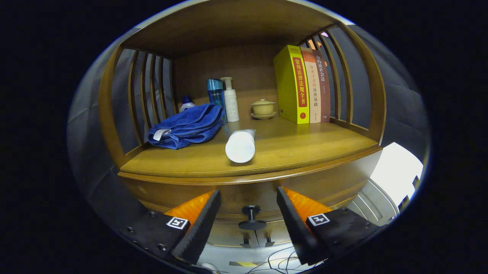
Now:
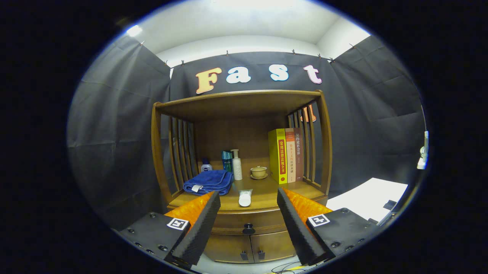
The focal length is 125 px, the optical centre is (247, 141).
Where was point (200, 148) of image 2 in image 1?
[180, 87]
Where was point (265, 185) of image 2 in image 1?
[276, 125]
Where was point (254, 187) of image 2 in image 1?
[258, 127]
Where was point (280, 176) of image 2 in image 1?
[299, 109]
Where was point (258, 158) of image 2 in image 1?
[261, 90]
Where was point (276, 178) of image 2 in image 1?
[291, 115]
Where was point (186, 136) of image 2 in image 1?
[159, 71]
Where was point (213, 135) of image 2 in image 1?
[197, 66]
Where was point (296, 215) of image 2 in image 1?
on the gripper
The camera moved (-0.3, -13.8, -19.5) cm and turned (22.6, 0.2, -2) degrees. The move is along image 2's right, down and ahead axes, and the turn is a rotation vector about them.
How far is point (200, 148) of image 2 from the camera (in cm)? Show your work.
Same point in image 1: (180, 87)
Lens distortion: too large to triangulate
Depth by eye ≈ 67.8 cm
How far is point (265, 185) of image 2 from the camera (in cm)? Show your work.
Same point in image 1: (276, 125)
Lens distortion: too large to triangulate
Depth by eye ≈ 51.3 cm
